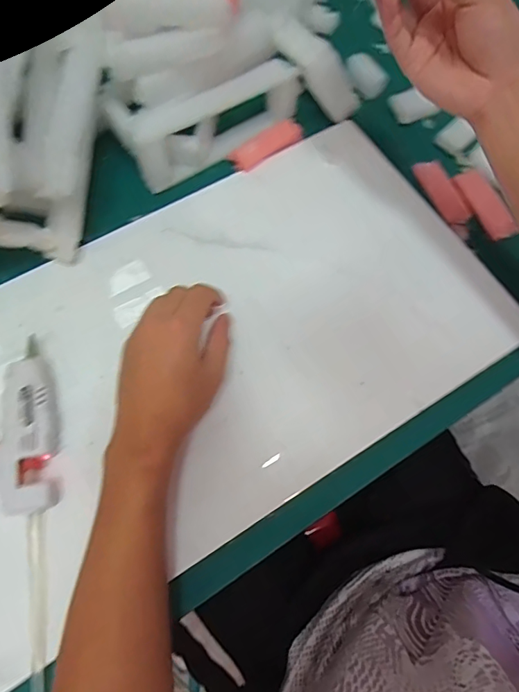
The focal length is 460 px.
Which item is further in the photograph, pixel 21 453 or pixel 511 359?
pixel 511 359

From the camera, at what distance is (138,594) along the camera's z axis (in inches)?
11.61

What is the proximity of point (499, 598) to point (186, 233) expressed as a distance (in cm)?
41.7

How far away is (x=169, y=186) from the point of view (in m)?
0.479

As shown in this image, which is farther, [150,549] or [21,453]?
[21,453]

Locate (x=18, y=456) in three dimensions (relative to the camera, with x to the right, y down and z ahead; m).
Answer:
(-0.182, 0.084, 0.349)

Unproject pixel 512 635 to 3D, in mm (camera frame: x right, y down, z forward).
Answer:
(182, 208, 332)

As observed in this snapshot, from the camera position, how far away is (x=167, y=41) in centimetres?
39.9

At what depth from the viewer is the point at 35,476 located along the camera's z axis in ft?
1.155

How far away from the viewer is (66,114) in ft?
1.284

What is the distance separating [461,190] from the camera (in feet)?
1.565

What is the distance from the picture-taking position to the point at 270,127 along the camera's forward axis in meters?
0.496

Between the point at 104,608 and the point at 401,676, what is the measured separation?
21.0 cm

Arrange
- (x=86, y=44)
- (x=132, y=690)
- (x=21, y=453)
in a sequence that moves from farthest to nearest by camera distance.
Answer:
(x=86, y=44), (x=21, y=453), (x=132, y=690)

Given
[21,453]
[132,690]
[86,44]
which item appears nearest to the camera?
[132,690]

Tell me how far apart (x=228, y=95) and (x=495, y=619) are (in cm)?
50.9

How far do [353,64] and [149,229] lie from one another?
298 mm

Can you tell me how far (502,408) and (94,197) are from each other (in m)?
1.064

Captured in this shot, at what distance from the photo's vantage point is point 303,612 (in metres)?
0.459

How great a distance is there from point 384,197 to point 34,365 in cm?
36.5

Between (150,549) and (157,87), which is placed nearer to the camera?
(150,549)

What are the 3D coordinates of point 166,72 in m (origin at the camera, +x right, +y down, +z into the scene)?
(-0.086, -0.255, 0.431)

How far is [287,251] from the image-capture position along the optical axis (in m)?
0.453
